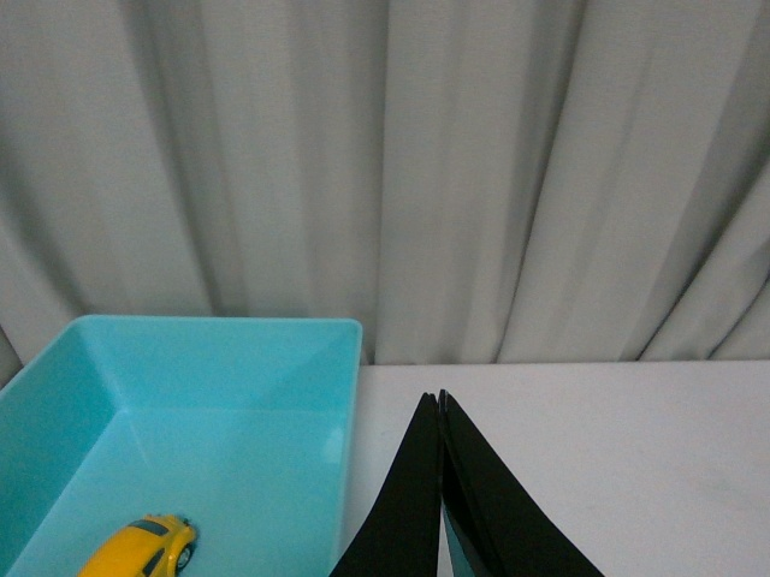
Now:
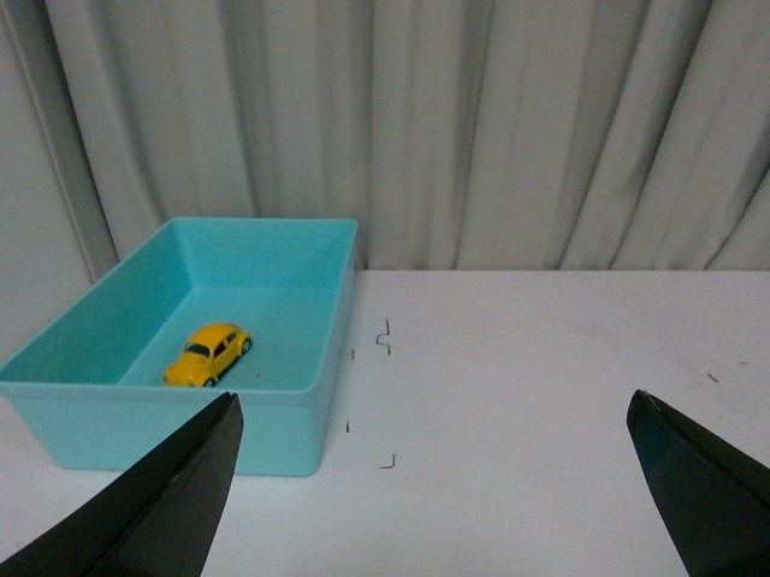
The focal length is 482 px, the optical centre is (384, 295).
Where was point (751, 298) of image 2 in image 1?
out of view
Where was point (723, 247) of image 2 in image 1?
out of view
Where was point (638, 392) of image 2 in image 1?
on the gripper
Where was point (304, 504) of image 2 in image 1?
out of view
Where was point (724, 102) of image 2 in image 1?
out of view
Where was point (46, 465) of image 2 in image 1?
out of view
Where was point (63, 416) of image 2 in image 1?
out of view
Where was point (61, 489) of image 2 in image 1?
out of view
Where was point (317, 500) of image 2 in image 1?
out of view
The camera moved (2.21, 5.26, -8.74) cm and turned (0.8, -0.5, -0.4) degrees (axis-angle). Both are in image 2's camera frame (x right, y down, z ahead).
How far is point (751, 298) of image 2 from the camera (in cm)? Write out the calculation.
Same point in image 1: out of view, so can't triangulate
Estimated depth ≈ 64.8 cm
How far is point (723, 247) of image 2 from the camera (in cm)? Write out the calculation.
Same point in image 1: out of view, so can't triangulate
Estimated depth ≈ 64.3 cm
